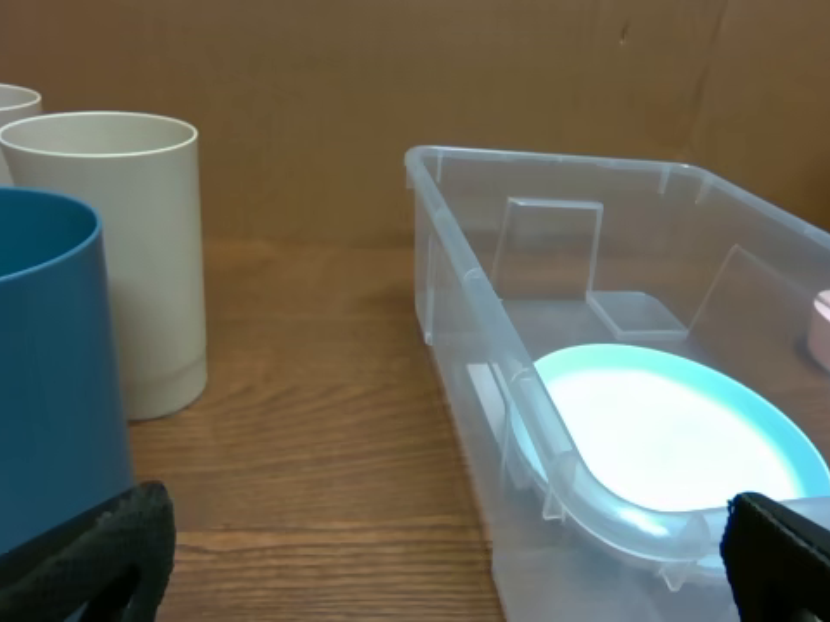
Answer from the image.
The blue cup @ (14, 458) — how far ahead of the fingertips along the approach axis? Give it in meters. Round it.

about 0.08 m

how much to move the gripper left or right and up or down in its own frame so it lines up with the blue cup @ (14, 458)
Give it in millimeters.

left: 153 mm / down: 59 mm

